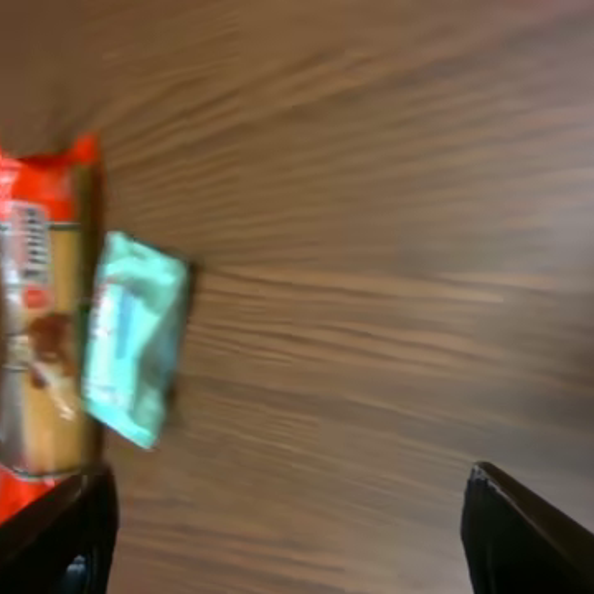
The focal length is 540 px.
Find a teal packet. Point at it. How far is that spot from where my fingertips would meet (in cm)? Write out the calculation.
Where the fingertips would meet: at (286, 491), depth: about 9.5 cm
Teal packet: at (144, 278), depth: about 34.4 cm
Forward = object depth - fingertip depth = 34.4 - 9.5 = 24.9 cm
Right of the fingertips: about -9.1 cm
Down from the fingertips: about -4.6 cm
Distance = sqrt(forward^2 + right^2 + down^2) = sqrt(24.9^2 + (-9.1)^2 + (-4.6)^2) = 26.9 cm
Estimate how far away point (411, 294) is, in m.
0.274
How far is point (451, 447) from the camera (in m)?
0.269
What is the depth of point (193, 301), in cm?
35.3
